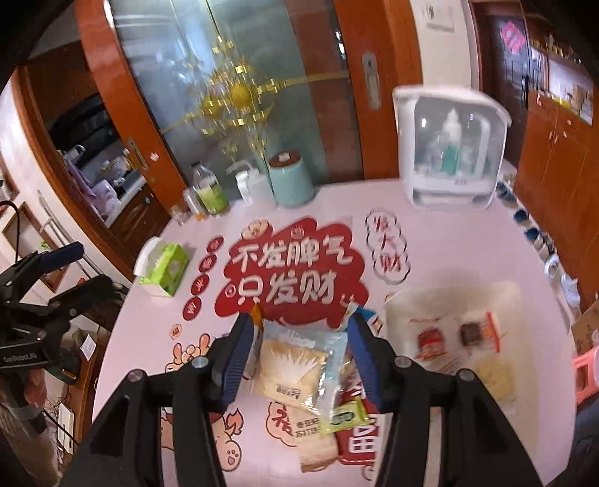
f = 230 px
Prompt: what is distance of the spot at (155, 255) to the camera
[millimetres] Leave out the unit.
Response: 512

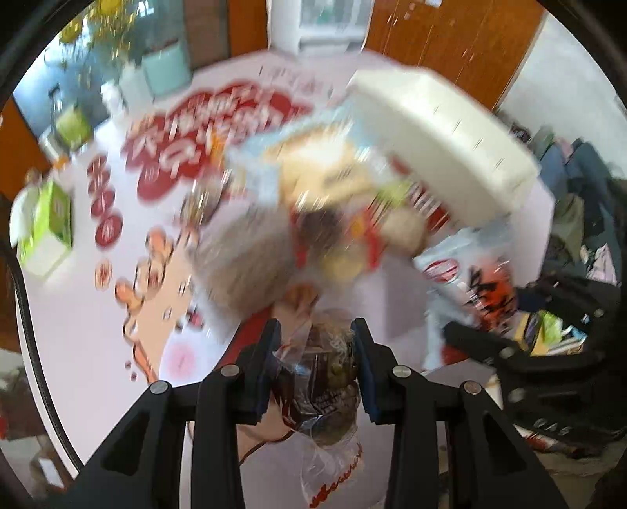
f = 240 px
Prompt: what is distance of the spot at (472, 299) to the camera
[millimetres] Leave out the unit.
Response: 125

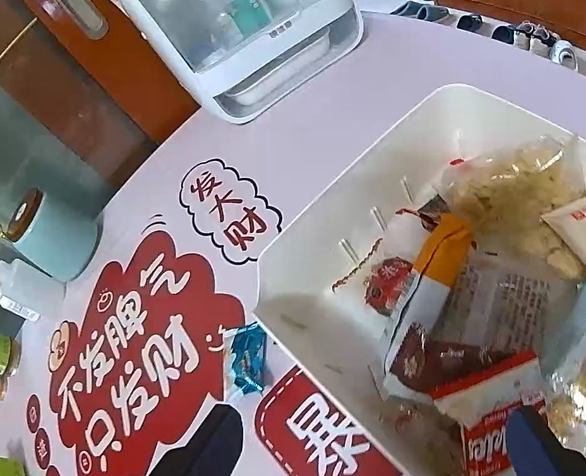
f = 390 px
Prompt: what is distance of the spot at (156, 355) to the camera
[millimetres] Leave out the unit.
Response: 394

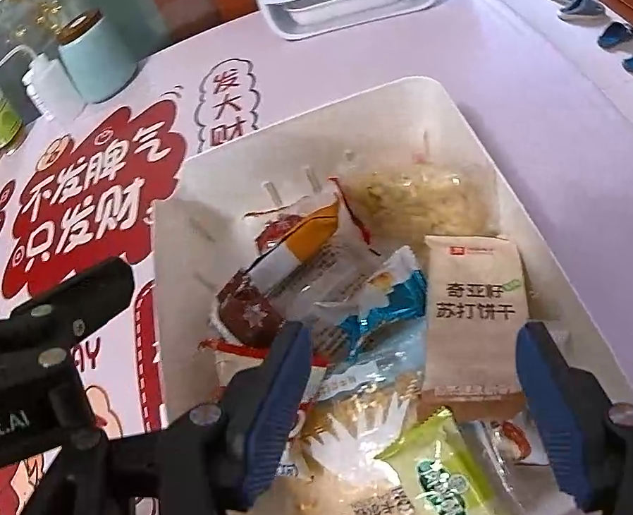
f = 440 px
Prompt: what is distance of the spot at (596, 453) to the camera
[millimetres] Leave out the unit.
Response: 61

